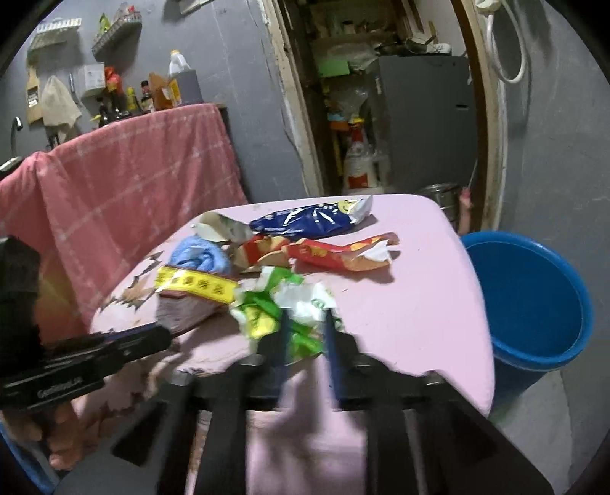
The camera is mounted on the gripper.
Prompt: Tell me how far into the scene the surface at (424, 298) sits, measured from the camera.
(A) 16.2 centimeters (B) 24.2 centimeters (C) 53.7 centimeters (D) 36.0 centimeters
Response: A

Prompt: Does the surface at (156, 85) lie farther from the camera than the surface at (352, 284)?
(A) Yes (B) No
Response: A

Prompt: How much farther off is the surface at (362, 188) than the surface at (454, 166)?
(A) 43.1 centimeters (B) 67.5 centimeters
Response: B

